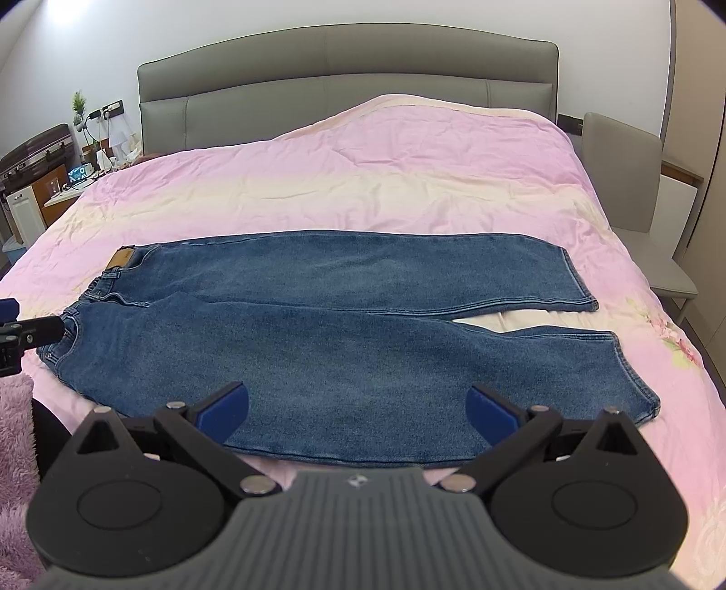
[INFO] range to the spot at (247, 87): 1.127 m.
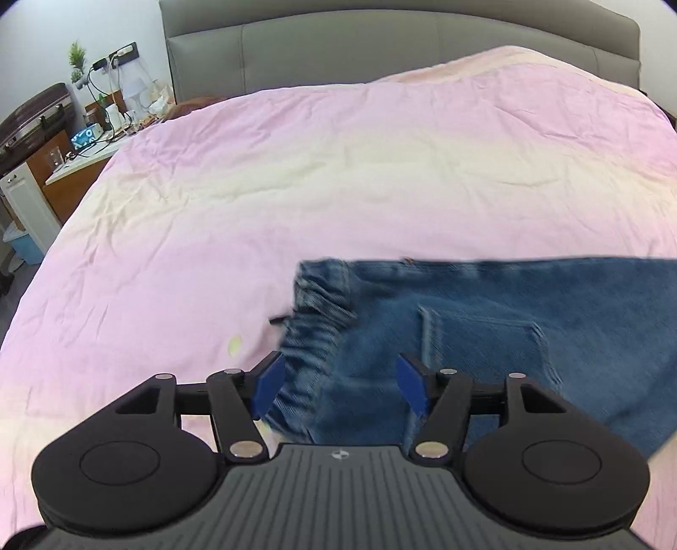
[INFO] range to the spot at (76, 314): 0.302 m.
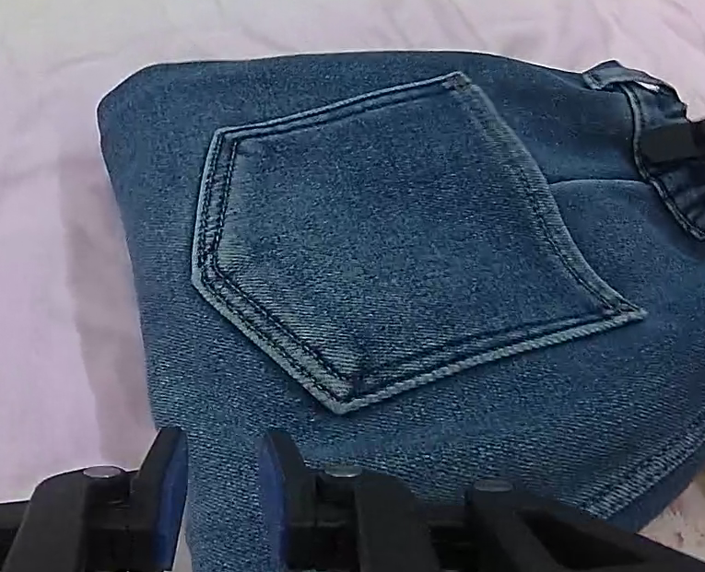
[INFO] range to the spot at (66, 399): 0.219 m.
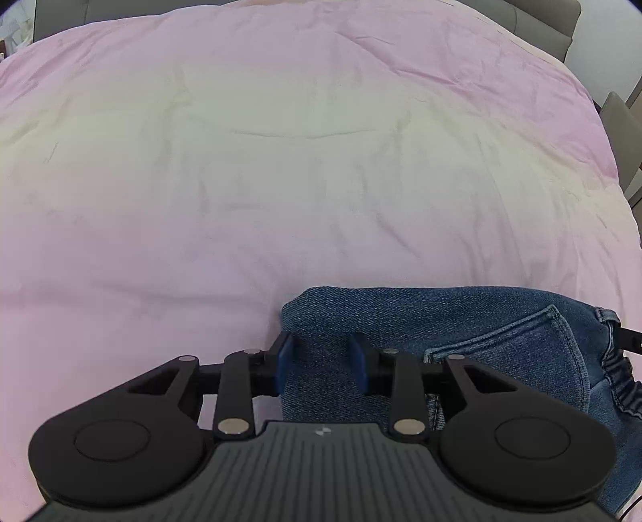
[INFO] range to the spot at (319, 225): 0.197 m.
